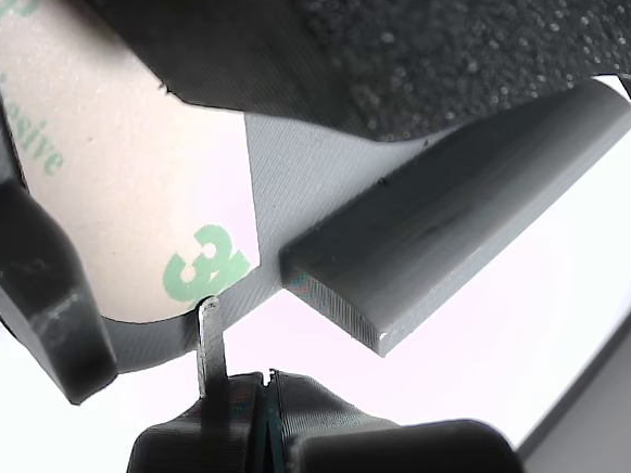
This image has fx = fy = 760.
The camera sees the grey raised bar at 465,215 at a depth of 12.4 cm.
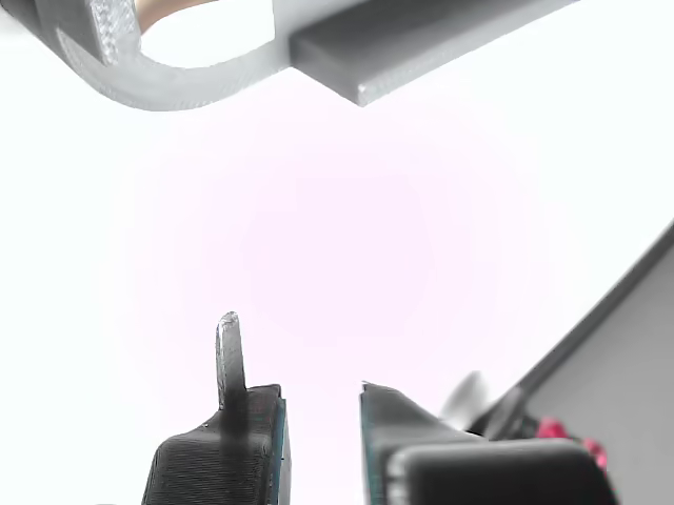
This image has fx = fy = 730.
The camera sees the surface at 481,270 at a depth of 38.2 cm.
